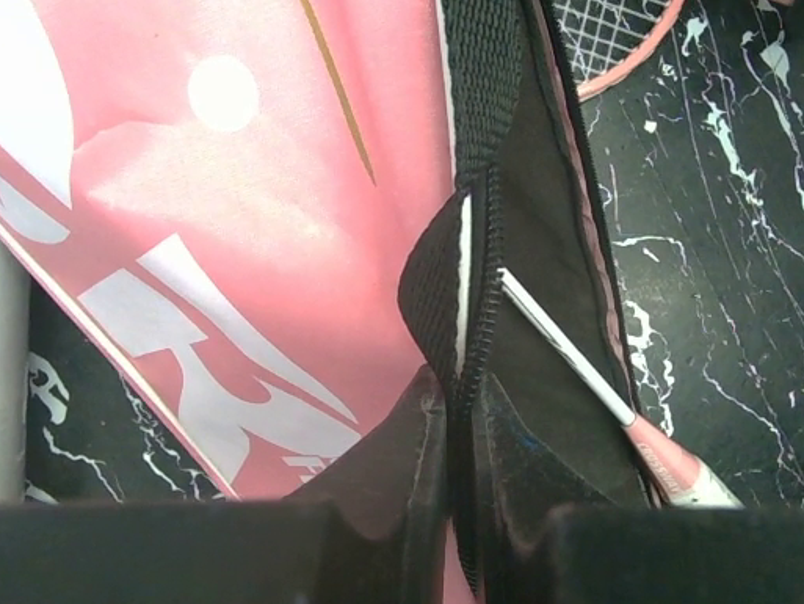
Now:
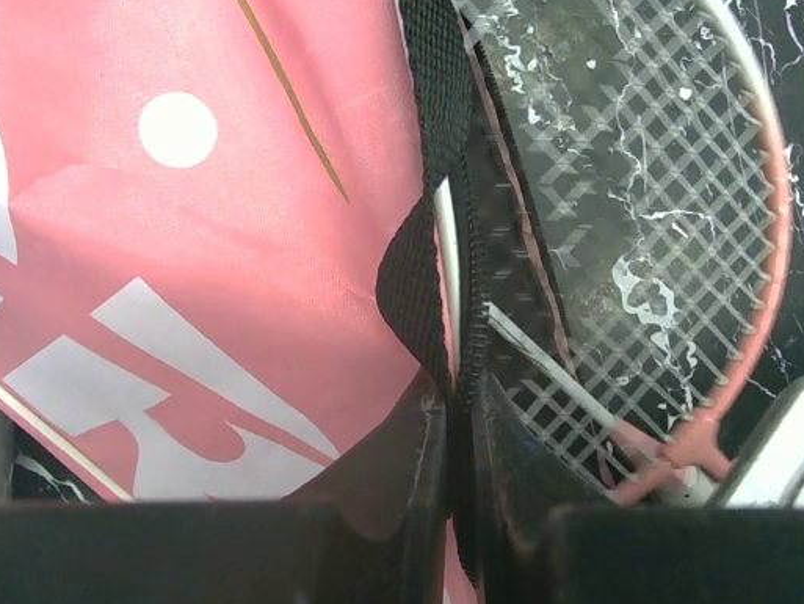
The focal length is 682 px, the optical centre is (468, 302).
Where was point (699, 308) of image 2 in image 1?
[674, 329]
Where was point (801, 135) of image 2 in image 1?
[764, 161]
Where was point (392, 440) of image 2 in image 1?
on the gripper
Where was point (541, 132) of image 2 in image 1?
hidden
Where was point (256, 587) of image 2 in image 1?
on the gripper
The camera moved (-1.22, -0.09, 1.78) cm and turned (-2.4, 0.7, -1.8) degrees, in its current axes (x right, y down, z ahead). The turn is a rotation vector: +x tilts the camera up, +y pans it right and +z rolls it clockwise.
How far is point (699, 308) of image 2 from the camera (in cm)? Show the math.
Match in image 1: (674, 329)
Lens distortion: small
Without the rotation = (674, 329) rotated by (2.4, -0.7, 1.8) degrees = (664, 307)
Disparity in x = 664 - 699 = -35 px
Pixels from centre = 664 - 468 = 196 px
Depth = (focal length * move right - pixels from centre * move ahead) / disparity = (682 * (-1.22) - 196 * 1.78) / (-35) = (-832.04 - 348.88) / (-35) = -1180.92 / (-35) = 33.7 cm
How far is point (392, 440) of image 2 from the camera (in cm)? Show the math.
Match in image 1: it moves with the camera, so can't triangulate
Estimated depth: about 9.9 cm
